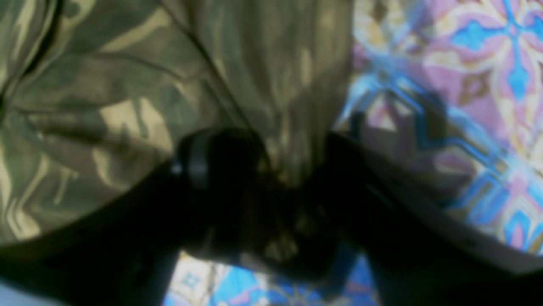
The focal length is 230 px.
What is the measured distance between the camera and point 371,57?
0.088 meters

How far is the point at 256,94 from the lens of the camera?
0.091 meters

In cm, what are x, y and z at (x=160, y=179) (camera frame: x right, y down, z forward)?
(-3.8, 0.9, 7.9)

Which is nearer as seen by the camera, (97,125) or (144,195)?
(144,195)

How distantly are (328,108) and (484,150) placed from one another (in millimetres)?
68

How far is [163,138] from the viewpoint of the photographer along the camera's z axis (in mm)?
97

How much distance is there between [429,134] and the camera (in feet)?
0.283

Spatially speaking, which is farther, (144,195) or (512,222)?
(512,222)

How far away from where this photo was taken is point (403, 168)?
0.290 feet

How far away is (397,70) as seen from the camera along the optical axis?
0.088 metres

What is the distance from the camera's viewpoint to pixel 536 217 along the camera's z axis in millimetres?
96

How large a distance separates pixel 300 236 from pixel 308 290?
0.026 metres

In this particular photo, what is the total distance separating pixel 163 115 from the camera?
0.096 metres

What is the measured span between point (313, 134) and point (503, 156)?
0.260 feet

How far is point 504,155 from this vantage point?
0.308 ft

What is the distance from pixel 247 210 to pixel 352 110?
0.192 feet

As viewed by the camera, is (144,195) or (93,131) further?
(93,131)

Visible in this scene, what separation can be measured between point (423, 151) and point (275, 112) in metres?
0.057

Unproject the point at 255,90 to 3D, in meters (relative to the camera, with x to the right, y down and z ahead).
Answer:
(-0.006, -0.025, 0.091)

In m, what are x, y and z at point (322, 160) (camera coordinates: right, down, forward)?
(0.021, 0.003, 0.093)
